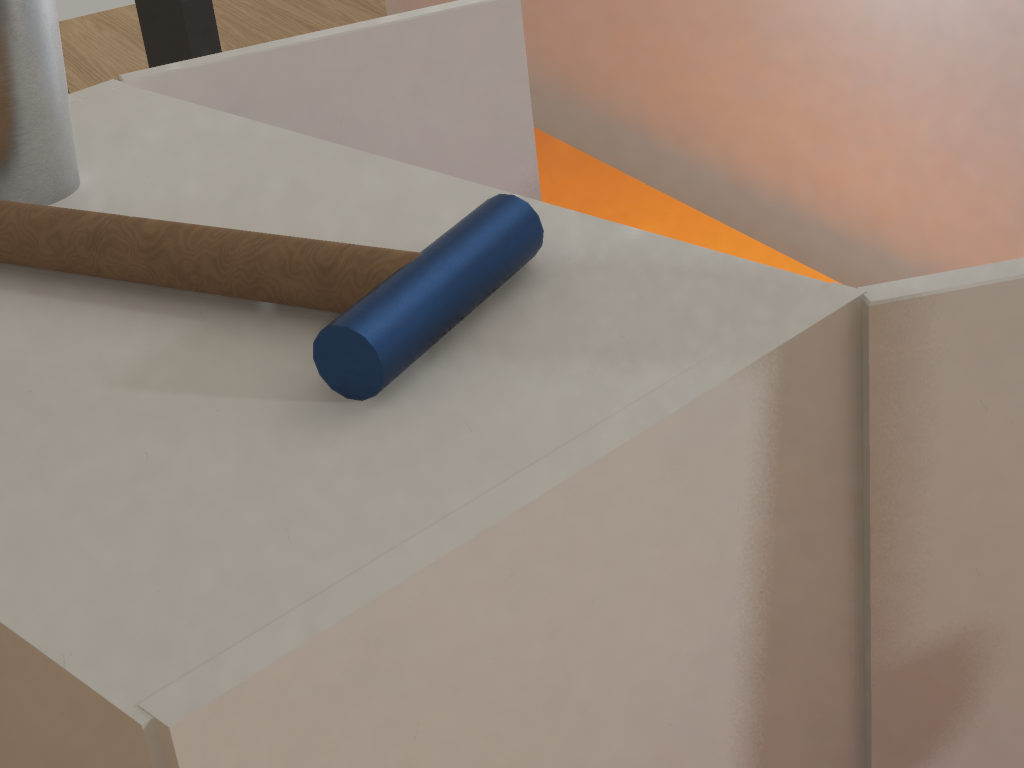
Q1. the spot at (994, 246) vs the spot at (937, 761), which is further away
A1. The spot at (994, 246).

Q2. How far do you reckon the spot at (165, 202) is from the hammer located at (298, 274)?
A2. ~15.2 cm.

Q3. Estimate the camera's range to the spot at (833, 742).
A3. ~64.3 cm.

Q4. How much is the distance from the spot at (1011, 470) to the spot at (937, 761)?
A4. ~13.1 cm.

Q5. Distance, the spot at (833, 742) to the spot at (930, 751)?
A5. ~4.6 cm.

Q6. The spot at (930, 751) is how far from the camera?
A6. ~66.1 cm.

Q7. camera to the spot at (165, 202) distance pls
A7. ~71.7 cm.

